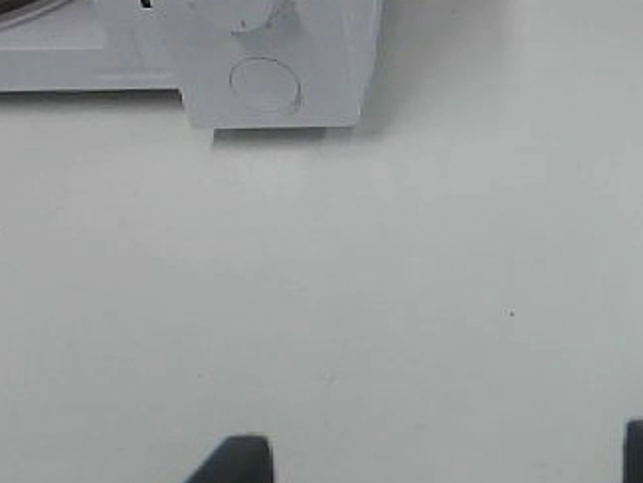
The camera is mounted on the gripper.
I'm wondering how far pixel (638, 402) is from pixel (52, 151).
(A) 35 cm
(B) 22 cm
Answer: (A) 35 cm
Tell me the distance from the camera to pixel (515, 131).
(A) 54 cm
(B) 30 cm
Answer: (A) 54 cm
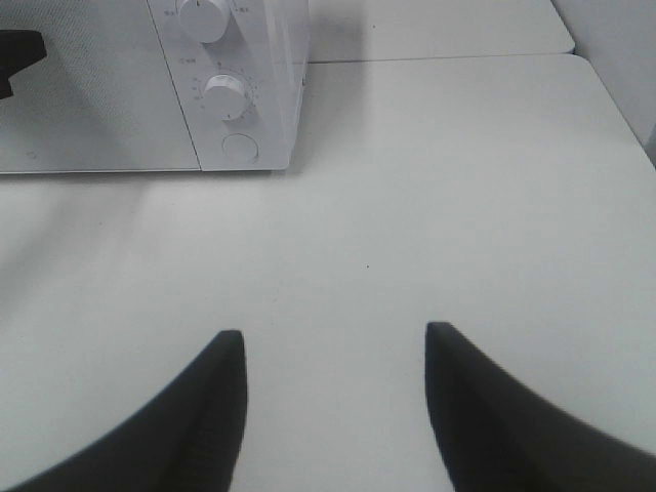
I'm wondering how far pixel (318, 441) is from pixel (125, 352).
(A) 12 cm
(B) 17 cm
Answer: (B) 17 cm
Tell me the distance from the camera to pixel (318, 441).
(A) 54 cm
(B) 82 cm
(C) 36 cm
Answer: (C) 36 cm
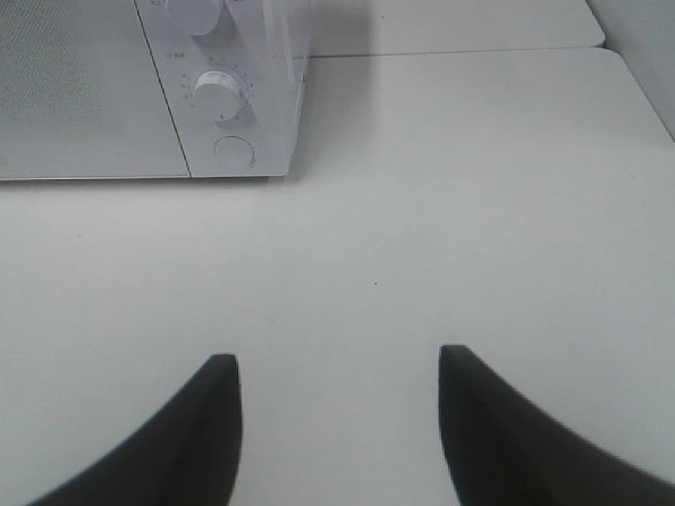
I'm wondering how far pixel (9, 429) is from pixel (534, 272).
(A) 40 cm
(B) 11 cm
(C) 21 cm
Answer: (A) 40 cm
Tell me the distance from the camera to pixel (262, 413).
(A) 217 cm
(B) 39 cm
(C) 122 cm
(D) 69 cm
Answer: (B) 39 cm
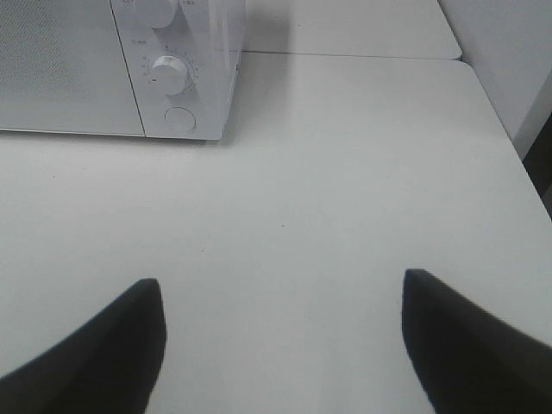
I'm wondering how far pixel (92, 36) is from pixel (279, 387).
(A) 37 cm
(B) 22 cm
(C) 14 cm
Answer: (A) 37 cm
Tell me the distance from the camera to pixel (84, 207).
(A) 70 cm
(B) 30 cm
(C) 46 cm
Answer: (C) 46 cm
